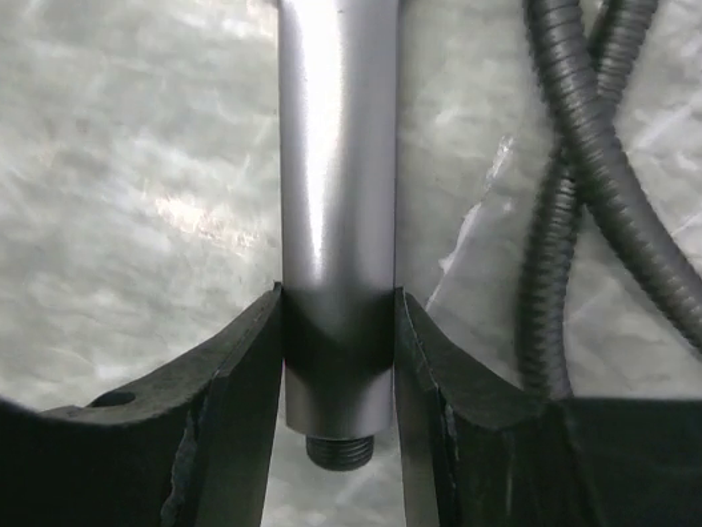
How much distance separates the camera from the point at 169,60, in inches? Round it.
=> Somewhere near 6 inches.
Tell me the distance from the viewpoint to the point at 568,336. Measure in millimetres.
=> The point at 568,336 sits about 162 millimetres away.
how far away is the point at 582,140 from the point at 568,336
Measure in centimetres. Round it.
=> I get 6 centimetres.
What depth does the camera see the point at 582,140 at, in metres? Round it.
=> 0.13 metres or so.
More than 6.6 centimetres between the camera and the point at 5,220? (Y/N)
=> Y
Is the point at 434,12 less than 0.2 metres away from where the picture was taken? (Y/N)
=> Y
